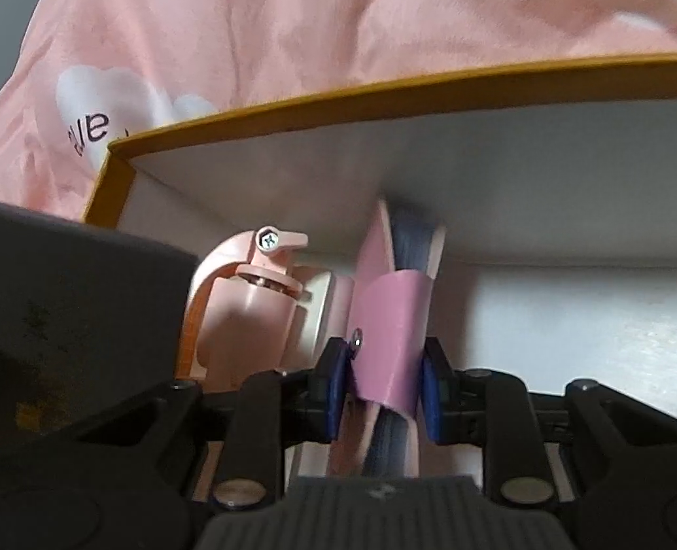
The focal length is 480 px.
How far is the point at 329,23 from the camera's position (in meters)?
0.228

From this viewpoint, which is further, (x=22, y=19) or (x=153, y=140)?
(x=22, y=19)

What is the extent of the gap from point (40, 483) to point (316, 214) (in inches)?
5.64

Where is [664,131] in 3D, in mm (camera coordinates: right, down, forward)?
(70, -30, 85)

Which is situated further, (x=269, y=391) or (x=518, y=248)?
(x=518, y=248)

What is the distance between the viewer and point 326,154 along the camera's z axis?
5.46 inches

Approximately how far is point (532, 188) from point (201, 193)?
0.129m

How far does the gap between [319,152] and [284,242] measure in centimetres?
5.3

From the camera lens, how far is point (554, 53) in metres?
0.185

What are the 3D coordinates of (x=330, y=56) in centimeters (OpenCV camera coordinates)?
(-0.6, -11.3, 23.6)

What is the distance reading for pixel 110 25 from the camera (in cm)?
26.2

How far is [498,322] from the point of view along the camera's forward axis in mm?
188

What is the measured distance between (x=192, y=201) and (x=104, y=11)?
17.9 centimetres

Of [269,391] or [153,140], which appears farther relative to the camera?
[153,140]

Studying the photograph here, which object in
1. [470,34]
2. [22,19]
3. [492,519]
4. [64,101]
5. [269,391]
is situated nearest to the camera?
[492,519]

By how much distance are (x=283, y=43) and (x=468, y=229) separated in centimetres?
15.5

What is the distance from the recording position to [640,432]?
0.225 ft

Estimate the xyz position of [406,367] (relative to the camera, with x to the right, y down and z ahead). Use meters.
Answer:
(0.017, 0.023, 0.121)

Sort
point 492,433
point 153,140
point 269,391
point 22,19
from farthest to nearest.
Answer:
point 22,19 > point 153,140 > point 269,391 > point 492,433

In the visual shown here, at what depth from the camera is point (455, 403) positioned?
0.320ft

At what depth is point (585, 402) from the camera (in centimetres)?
8.0

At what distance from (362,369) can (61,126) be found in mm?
237

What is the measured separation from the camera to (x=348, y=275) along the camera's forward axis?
21.3 centimetres
